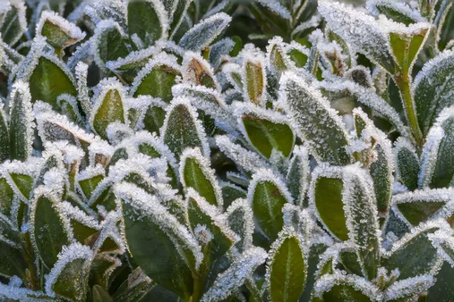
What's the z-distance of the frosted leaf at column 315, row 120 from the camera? About 177 mm.
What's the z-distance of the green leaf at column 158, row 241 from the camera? About 161 mm.
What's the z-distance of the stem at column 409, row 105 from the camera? About 204 mm.
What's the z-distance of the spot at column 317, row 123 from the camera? About 177 mm.
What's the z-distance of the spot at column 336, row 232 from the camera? About 178 mm.
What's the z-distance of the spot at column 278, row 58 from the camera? About 223 mm.
